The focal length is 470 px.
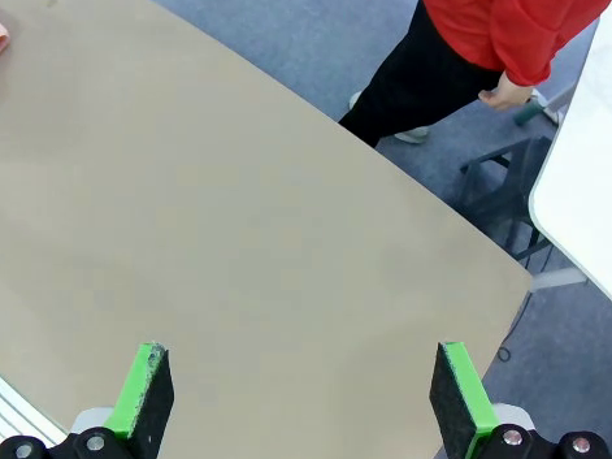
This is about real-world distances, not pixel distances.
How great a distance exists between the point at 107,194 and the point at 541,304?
1.69 meters

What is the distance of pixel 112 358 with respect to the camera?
584mm

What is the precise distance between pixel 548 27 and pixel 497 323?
45.3 centimetres

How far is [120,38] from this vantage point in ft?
2.22

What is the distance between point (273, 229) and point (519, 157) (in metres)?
1.07

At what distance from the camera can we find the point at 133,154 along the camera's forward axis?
0.65 m

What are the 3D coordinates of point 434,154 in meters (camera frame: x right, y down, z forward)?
(0.509, -0.297, 1.791)

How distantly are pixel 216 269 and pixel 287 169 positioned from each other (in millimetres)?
179

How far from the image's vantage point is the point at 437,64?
82.3 cm

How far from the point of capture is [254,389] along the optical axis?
2.007 ft

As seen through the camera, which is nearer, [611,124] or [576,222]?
[576,222]

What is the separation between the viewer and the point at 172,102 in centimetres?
67.1

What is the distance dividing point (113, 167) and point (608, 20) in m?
1.17

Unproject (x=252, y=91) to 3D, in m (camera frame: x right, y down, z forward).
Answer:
(-0.080, -0.212, 0.697)

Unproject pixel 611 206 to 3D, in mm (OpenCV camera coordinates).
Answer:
(610, -48, 798)

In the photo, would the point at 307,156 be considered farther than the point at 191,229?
Yes

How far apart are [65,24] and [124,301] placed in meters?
0.48

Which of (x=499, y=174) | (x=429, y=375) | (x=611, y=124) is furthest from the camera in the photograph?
(x=499, y=174)

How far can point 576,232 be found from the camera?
769 millimetres

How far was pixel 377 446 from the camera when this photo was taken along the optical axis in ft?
2.05

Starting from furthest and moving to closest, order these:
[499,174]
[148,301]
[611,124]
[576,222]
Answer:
[499,174], [611,124], [576,222], [148,301]

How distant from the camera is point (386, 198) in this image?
0.70 meters

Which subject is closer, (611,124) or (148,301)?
(148,301)
